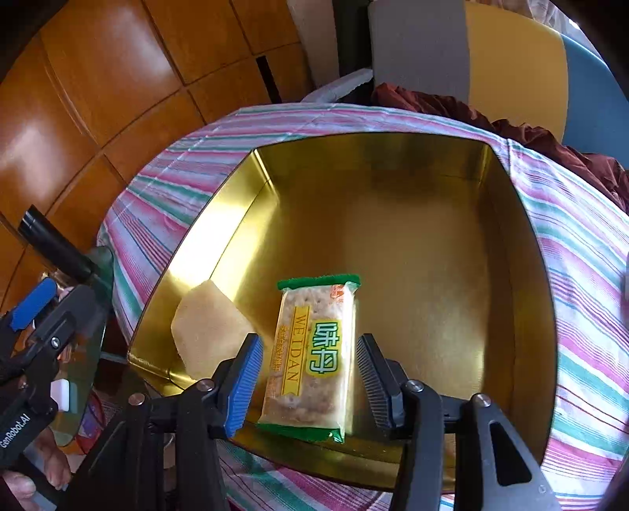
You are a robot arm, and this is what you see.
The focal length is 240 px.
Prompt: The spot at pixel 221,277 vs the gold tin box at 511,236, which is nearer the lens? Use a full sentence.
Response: The nearer to the camera, of the spot at pixel 221,277 and the gold tin box at 511,236, is the gold tin box at 511,236.

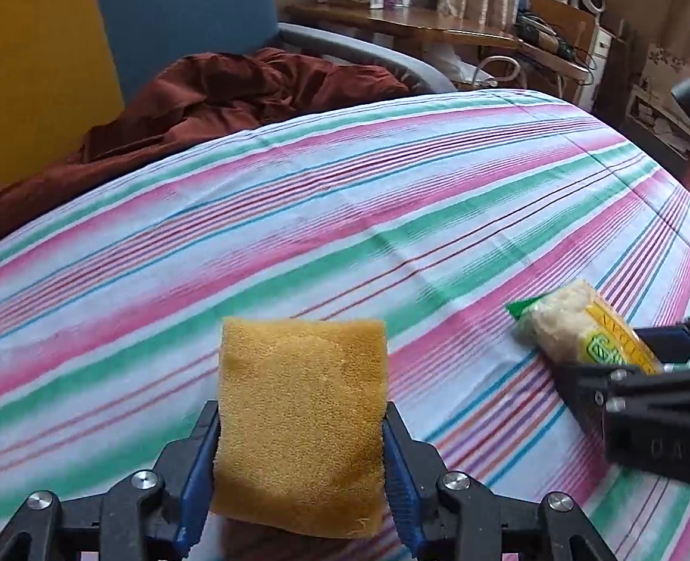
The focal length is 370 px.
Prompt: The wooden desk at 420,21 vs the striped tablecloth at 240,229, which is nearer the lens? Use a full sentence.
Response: The nearer to the camera, of the wooden desk at 420,21 and the striped tablecloth at 240,229, is the striped tablecloth.

